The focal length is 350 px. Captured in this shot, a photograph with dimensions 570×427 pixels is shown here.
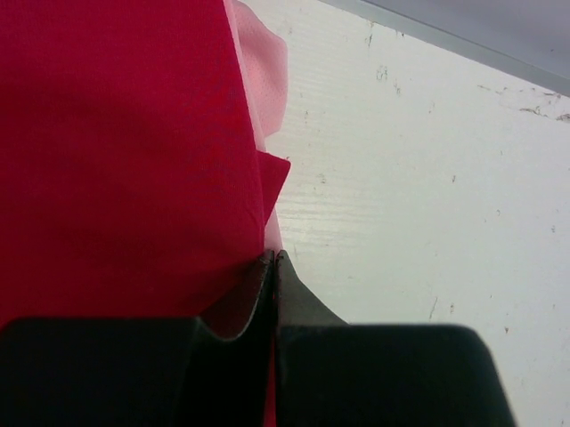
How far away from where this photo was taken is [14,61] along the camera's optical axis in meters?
0.113

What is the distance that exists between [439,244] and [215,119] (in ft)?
0.448

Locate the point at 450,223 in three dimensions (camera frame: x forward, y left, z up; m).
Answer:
(0.195, -0.090, -0.004)

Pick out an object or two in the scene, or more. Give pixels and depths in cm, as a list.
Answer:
- crimson t-shirt (117,151): 12.6 cm
- pink t-shirt (263,72): 14.7 cm

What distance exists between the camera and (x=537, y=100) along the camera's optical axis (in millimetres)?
227

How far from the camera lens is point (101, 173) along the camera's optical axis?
12.5 centimetres

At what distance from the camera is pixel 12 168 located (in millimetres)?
116

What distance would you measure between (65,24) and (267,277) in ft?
0.357

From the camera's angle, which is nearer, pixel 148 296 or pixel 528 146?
pixel 148 296

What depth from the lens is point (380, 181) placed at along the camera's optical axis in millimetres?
173

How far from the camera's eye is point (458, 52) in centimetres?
20.1

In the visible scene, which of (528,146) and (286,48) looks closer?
(286,48)

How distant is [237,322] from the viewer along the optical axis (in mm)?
76

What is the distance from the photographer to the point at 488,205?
0.208 meters

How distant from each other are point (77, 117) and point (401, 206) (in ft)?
0.485

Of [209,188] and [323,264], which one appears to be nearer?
[209,188]

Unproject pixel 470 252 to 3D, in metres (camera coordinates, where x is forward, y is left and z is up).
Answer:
(0.203, -0.106, -0.021)

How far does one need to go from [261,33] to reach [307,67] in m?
0.026
